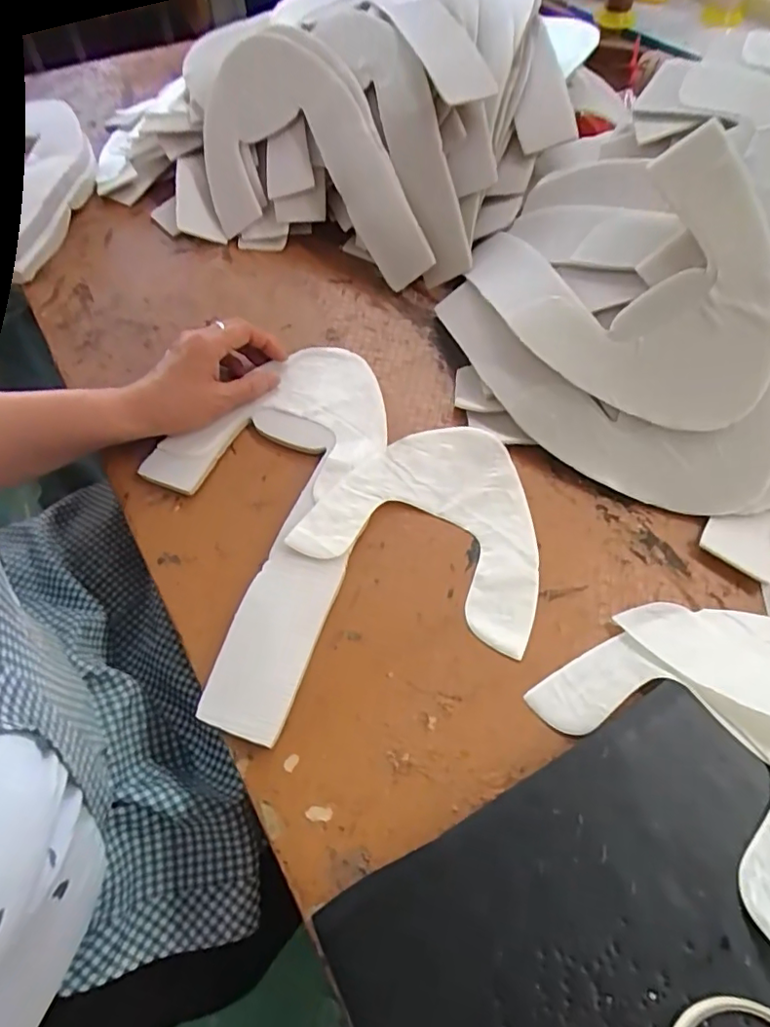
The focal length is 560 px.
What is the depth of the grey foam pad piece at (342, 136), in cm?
61.0
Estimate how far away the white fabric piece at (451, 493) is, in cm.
44.6
